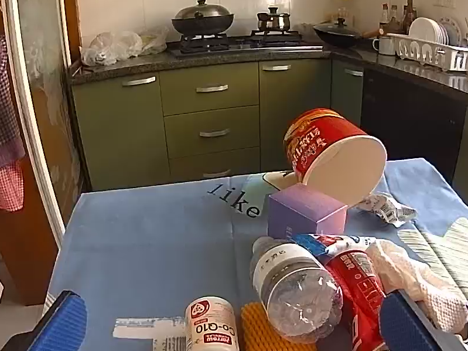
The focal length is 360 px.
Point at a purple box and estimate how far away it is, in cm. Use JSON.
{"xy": [297, 208], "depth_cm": 39.9}
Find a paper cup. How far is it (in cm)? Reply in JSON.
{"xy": [333, 156], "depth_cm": 45.3}
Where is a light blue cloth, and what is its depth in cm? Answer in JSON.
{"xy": [147, 251], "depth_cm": 46.5}
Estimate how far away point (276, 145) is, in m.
1.84
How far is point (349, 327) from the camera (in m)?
0.28
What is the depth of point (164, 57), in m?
1.64
